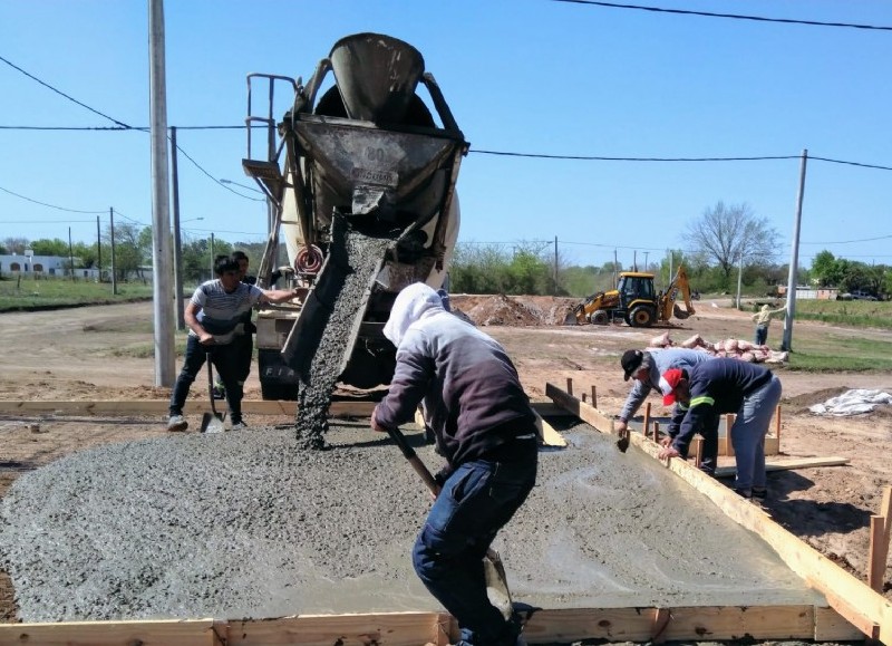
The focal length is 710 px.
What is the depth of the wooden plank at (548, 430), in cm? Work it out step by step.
Endpoints: (533, 412), (567, 445)
Actual size: about 37.3 cm
Apparent size = sqrt((567 - 533)^2 + (445 - 412)^2) = 47 px
Depth = focal length * actual size / apparent size = 710 * 37.3 / 47 = 563.5 cm
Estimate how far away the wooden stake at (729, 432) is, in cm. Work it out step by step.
Endpoints: (729, 414), (729, 455)
Actual size: about 37.5 cm
Apparent size = 455 - 414 = 41 px
Depth = focal length * actual size / apparent size = 710 * 37.5 / 41 = 649.4 cm
